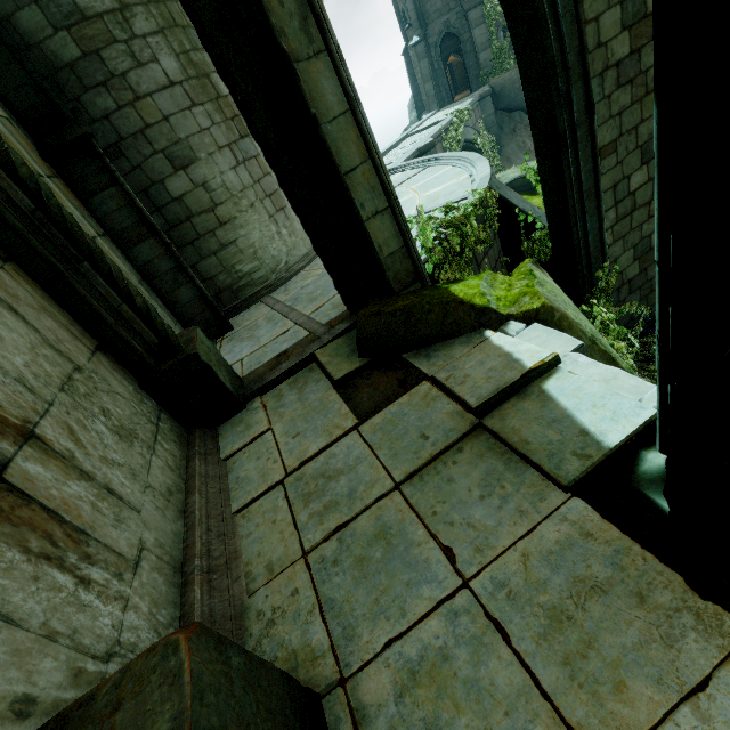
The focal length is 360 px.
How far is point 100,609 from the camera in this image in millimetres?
1890

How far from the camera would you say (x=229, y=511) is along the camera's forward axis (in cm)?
320

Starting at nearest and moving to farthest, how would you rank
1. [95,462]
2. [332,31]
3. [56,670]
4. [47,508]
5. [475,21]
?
[56,670] < [47,508] < [95,462] < [332,31] < [475,21]

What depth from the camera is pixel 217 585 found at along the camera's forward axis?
2568 mm

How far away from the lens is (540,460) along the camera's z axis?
2305 millimetres

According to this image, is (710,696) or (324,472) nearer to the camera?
(710,696)

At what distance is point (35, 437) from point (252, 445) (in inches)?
73.5

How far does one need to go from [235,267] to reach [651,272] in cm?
817

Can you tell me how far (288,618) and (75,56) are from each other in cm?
858

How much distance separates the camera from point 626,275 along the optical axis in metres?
6.38

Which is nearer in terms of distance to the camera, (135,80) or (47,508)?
(47,508)

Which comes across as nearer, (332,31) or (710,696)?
(710,696)

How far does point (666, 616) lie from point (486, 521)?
0.86 metres

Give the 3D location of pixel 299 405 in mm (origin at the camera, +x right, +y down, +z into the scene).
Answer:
(-730, 451, 4062)

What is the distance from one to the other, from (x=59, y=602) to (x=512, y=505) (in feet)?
7.87

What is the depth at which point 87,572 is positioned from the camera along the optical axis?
6.40 feet

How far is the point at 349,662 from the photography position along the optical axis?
1938 millimetres

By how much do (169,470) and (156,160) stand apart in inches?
245

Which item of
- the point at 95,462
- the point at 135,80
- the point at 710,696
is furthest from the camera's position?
the point at 135,80

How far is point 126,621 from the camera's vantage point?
1.98 meters

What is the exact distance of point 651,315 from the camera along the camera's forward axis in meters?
7.10

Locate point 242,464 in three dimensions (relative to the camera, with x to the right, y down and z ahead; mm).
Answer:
(-1226, 998, 3650)

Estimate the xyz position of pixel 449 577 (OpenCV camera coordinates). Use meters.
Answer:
(0.47, 1.19, 2.04)
